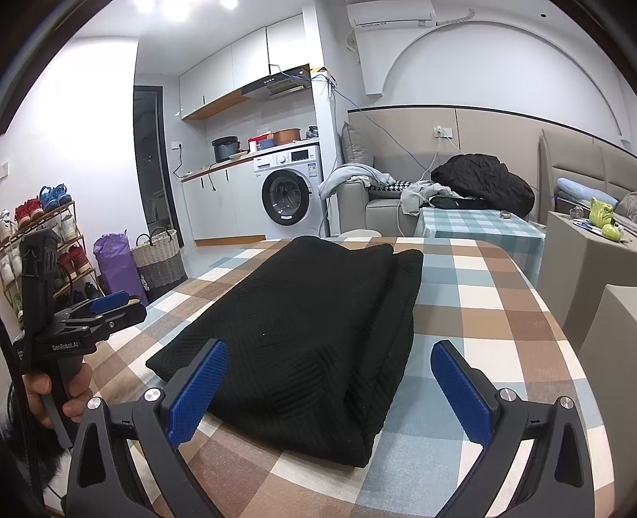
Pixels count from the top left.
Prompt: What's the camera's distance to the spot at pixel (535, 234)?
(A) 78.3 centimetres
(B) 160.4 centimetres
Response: A

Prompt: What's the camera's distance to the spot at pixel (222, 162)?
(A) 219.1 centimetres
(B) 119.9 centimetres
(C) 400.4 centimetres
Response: A

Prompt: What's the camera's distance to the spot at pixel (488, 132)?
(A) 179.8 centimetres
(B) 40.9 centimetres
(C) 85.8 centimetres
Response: A

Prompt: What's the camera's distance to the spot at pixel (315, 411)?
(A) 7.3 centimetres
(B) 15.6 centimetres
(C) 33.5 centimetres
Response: B

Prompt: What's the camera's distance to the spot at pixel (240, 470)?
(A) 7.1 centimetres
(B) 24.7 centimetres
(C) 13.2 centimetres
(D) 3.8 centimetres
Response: C

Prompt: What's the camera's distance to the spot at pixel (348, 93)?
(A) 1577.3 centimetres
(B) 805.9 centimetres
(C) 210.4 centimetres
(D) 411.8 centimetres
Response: C

